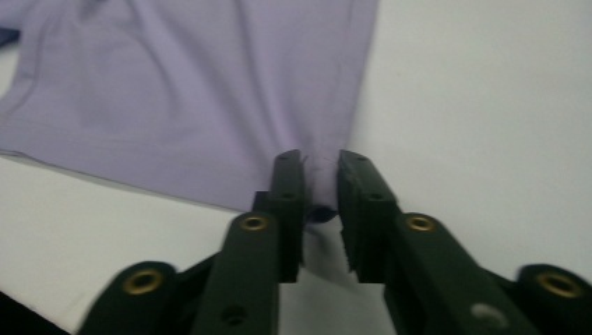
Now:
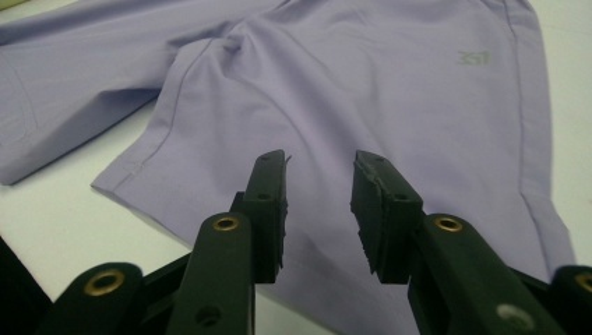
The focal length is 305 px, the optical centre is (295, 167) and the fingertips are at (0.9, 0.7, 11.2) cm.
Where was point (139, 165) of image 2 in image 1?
[6, 116]
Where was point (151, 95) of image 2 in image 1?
[7, 35]
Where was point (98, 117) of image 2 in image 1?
out of view
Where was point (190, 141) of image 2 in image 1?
[57, 88]
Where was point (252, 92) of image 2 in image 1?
[111, 33]
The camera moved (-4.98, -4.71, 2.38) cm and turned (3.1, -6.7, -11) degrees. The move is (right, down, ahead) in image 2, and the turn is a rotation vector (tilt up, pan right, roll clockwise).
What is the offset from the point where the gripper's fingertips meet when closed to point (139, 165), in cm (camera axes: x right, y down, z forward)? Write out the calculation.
Match in image 1: (6, 116)
Lens distortion: small
Without the rotation = (6, 116) rotated by (-3.1, 6.7, 11) degrees = (81, 91)
Disparity in y = 91 - 165 = -74 px
Pixels from centre = 91 - 167 = -76 px
Depth = (focal length * move down - pixels from centre * move ahead) / disparity = (305 * (-4.71) - (-76) * 2.38) / (-74) = (-1436.55 - (-180.88)) / (-74) = -1255.67 / (-74) = 17.0 cm
Right of the camera = (x - centre x) * depth / focal length = (139 - 295) * 17.0 / 305 = -8.7 cm
Down from the camera = (y - centre y) * depth / focal length = (165 - 167) * 17.0 / 305 = -0.1 cm
From the fingertips = (right, down, depth) - fingertips = (-8.7, -0.1, 17.0) - (0.9, 0.7, 11.2) = (-9.6, -0.8, 5.8) cm
Is that point where the fingertips would close? no
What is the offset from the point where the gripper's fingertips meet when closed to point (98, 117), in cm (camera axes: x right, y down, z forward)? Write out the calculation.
Match in image 1: out of view, so can't triangulate
Depth by eye ~ 18.4 cm
Right of the camera = (x - centre x) * depth / focal length = (98 - 295) * 18.4 / 305 = -11.9 cm
Down from the camera = (y - centre y) * depth / focal length = (117 - 167) * 18.4 / 305 = -3.0 cm
From the fingertips = (right, down, depth) - fingertips = (-11.9, -3.0, 18.4) - (0.9, 0.7, 11.2) = (-12.8, -3.7, 7.2) cm
Is that point where the fingertips would close? no
